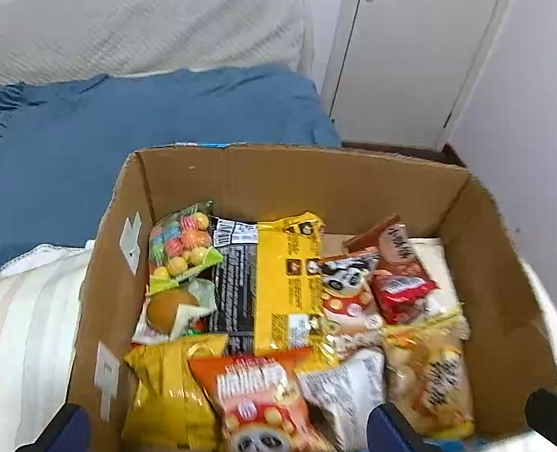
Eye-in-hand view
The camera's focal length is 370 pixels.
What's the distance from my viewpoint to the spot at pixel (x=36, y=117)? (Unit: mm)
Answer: 1158
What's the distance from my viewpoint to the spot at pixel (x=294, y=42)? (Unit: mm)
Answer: 1609
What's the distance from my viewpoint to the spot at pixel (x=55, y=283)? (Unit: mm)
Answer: 305
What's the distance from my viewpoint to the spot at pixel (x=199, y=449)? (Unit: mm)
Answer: 229
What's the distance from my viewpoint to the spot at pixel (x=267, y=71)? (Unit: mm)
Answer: 1638
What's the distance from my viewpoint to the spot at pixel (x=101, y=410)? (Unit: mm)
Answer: 202
